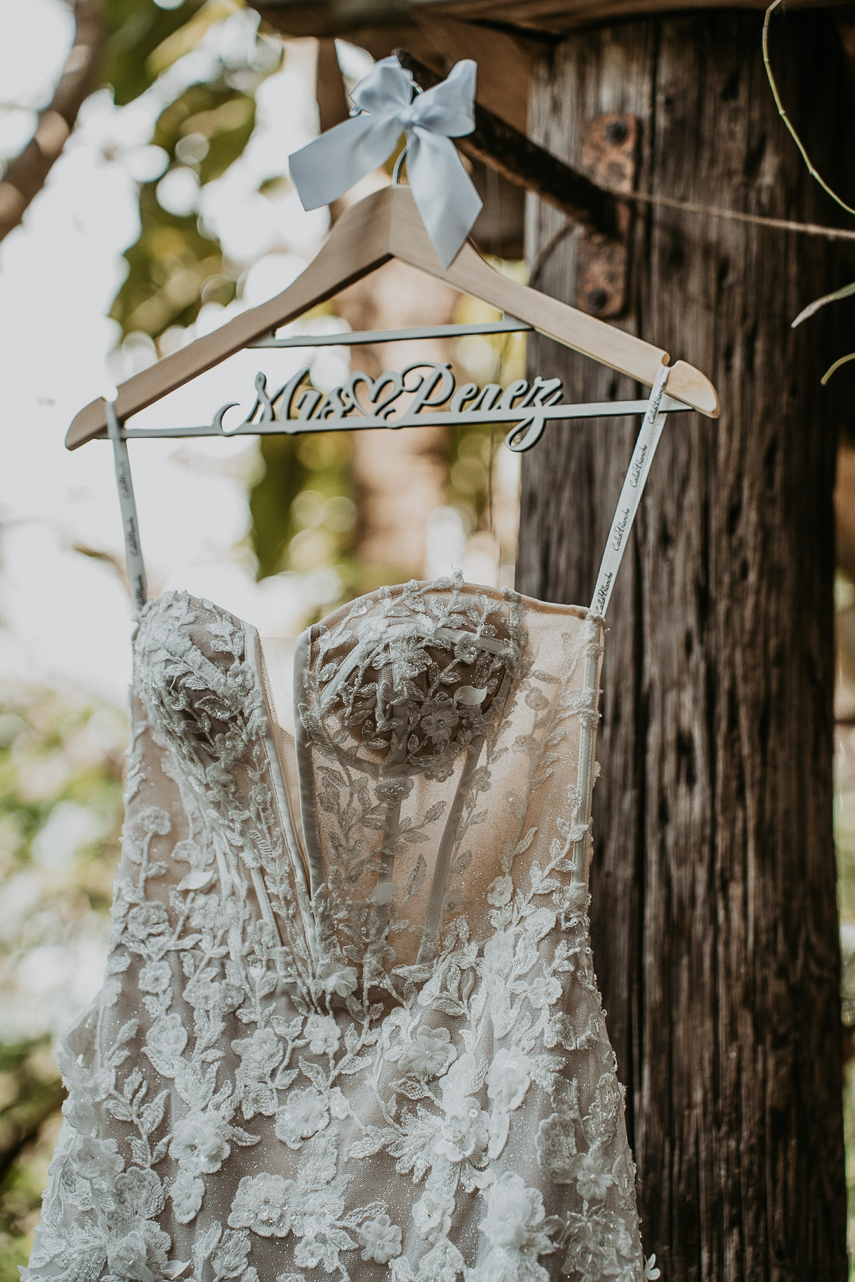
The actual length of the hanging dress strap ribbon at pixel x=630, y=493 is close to 16 centimetres.
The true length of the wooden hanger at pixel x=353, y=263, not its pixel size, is 43 centimetres.
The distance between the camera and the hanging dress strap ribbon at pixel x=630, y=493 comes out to 84 centimetres.
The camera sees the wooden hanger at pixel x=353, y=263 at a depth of 93 centimetres.
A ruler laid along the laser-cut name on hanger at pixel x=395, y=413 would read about 24 centimetres.
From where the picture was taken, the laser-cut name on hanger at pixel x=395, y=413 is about 88 centimetres away.
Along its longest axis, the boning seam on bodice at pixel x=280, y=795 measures 23 centimetres.
